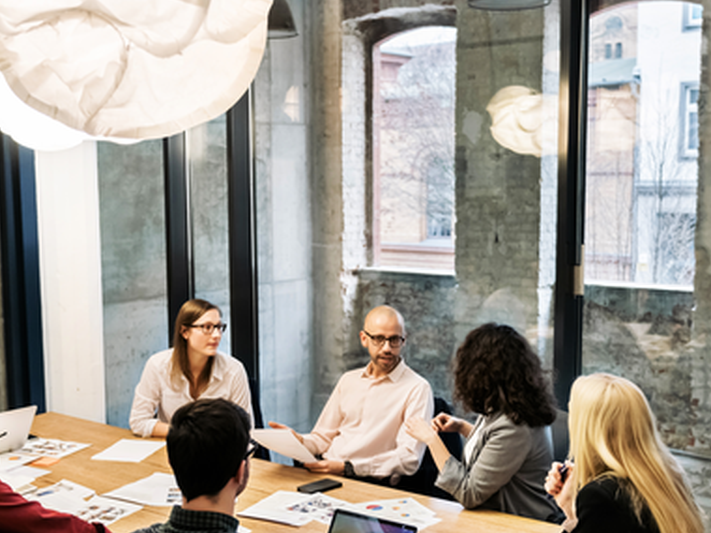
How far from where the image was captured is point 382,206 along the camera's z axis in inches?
197

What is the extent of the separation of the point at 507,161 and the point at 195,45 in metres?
3.06

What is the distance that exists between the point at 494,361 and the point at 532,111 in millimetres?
1440

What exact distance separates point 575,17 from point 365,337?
1.67 meters

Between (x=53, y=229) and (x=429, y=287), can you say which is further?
(x=53, y=229)

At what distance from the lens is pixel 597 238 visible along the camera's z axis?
14.3ft

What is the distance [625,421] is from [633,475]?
142mm

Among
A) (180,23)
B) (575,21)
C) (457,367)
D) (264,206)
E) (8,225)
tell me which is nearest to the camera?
(180,23)

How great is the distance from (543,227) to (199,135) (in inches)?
93.8

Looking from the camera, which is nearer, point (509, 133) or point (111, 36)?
point (111, 36)

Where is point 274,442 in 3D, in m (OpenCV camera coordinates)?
(-0.32, 0.69, 3.72)

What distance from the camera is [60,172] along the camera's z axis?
6.54 meters

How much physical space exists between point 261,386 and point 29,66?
431cm

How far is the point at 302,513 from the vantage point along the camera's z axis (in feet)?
10.9

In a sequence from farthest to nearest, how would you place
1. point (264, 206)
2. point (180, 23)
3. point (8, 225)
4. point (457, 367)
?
1. point (8, 225)
2. point (264, 206)
3. point (457, 367)
4. point (180, 23)

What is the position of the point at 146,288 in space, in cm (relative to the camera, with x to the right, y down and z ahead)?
(-137, 15, 625)

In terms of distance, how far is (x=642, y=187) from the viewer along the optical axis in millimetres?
4217

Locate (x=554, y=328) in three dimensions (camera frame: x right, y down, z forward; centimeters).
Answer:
(91, 28, 443)

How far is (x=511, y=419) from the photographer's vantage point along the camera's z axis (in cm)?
343

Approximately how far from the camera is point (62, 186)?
655 cm

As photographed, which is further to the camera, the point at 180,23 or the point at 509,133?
the point at 509,133

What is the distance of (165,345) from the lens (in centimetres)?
628

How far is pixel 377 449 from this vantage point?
422cm
